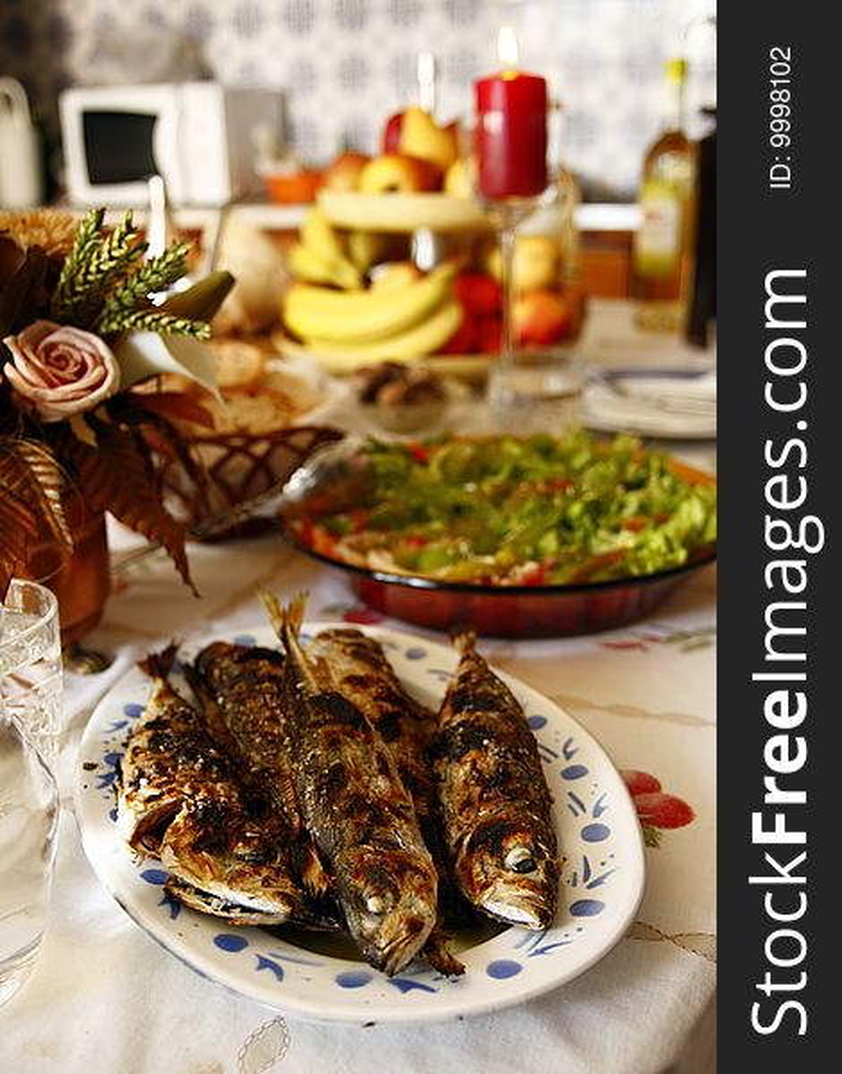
**Question:** Estimate the real-world distance between the banana bunch near (375, 319) and the wicker basket near (233, 471). I need it in meters. Leave out the unit.
**Answer:** 0.360

**Question:** How far does the camera sit from the wicker basket near (233, 471)? I need it in meters. Leave out the unit.
**Answer:** 1.314

**Question:** distance from camera to the white plate with blue pattern near (339, 972)? I need it in meters. Leave out the unit.
**Answer:** 0.875

**Question:** distance camera the banana bunch near (375, 319)
I need it in meters. Leave out the unit.
**Answer:** 1.624

**Question:** Depth reading at pixel (389, 548)? I need it in meters. Leave out the unit.
**Answer:** 1.198

